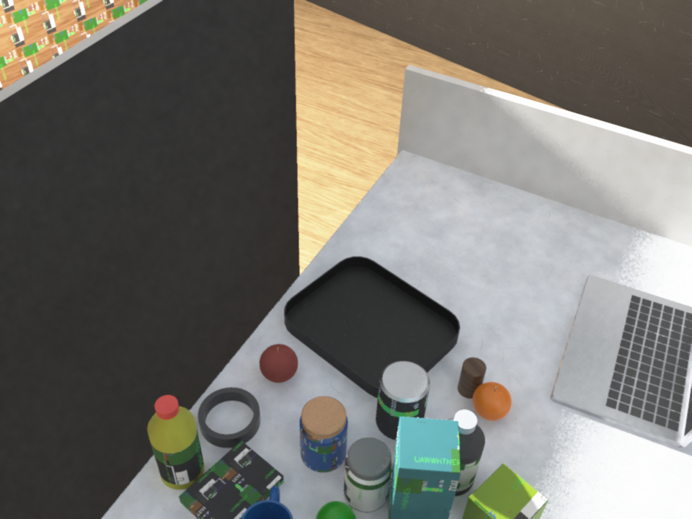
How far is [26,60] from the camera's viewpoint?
132.06 inches

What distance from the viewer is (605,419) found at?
117.5 centimetres

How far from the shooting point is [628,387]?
47.65 inches

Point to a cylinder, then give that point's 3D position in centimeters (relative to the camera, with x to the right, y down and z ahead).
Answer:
(471, 376), at (19.4, 18.2, 116.1)

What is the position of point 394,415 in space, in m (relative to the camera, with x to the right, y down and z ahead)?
(0.071, 0.228, 1.094)

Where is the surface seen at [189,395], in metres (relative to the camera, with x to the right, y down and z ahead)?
(-0.378, 0.328, 1.805)

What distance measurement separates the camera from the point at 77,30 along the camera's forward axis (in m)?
3.489

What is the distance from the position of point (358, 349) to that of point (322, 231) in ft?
5.168

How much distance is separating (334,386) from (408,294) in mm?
240

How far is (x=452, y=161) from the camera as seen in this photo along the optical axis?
1.623m

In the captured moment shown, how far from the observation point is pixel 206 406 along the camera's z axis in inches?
45.32

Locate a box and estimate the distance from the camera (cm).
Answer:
[231, 485], 106.1 cm

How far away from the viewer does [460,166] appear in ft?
5.312

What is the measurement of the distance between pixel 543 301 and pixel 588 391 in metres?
0.206

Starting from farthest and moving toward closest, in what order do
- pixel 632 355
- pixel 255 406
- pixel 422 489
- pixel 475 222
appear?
pixel 475 222
pixel 632 355
pixel 255 406
pixel 422 489

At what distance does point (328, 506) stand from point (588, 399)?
46.3 centimetres

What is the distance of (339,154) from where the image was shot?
3155 millimetres

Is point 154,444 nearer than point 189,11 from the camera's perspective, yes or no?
Yes

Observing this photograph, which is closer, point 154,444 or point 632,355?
point 154,444
